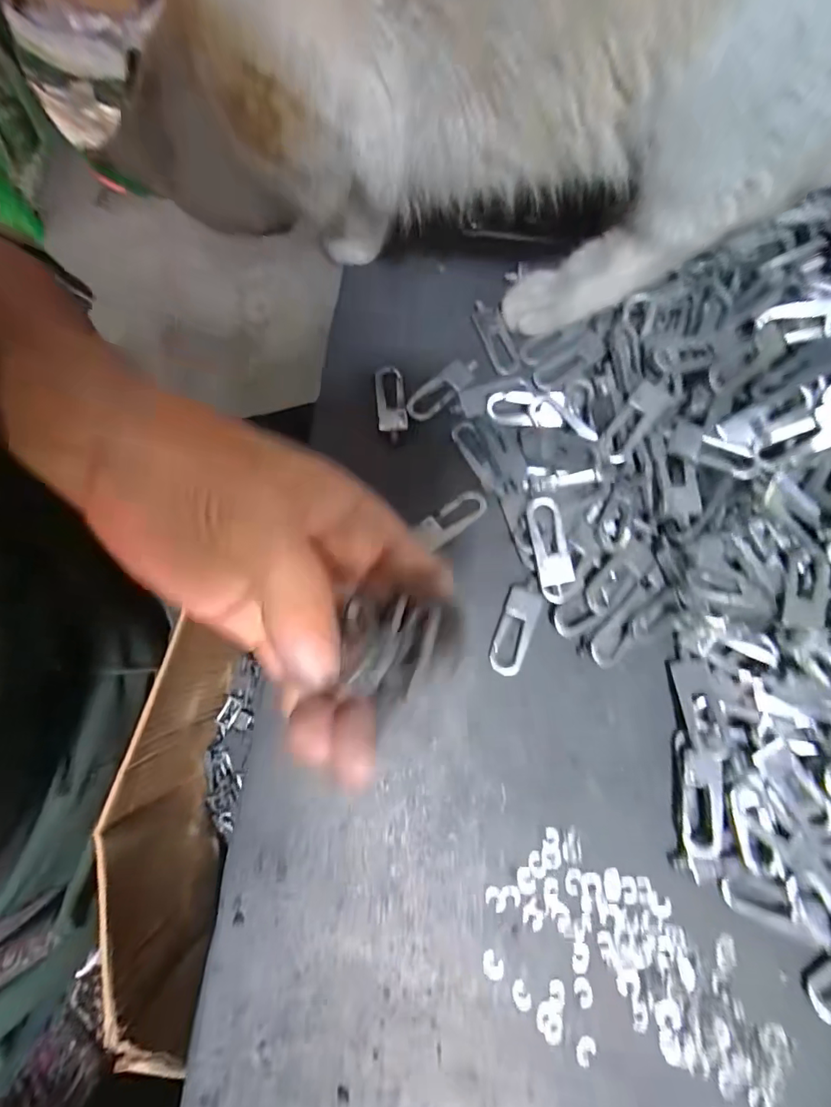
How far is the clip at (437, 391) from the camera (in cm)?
24.2
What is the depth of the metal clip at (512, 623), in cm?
21.3
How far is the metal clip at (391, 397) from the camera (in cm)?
24.6
